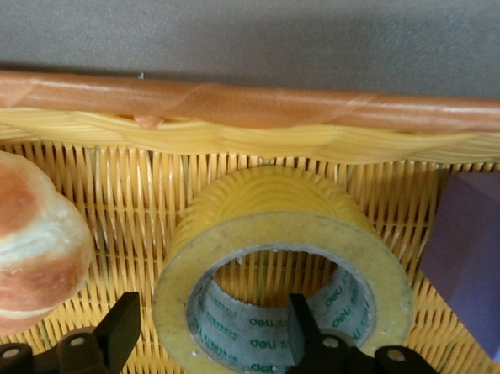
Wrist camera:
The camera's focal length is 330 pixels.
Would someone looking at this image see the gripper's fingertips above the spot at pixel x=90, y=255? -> No.
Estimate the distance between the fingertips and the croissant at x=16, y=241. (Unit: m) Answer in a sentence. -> The croissant at x=16, y=241 is located 0.095 m from the end effector's fingertips.
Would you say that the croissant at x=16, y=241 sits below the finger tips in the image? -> No.
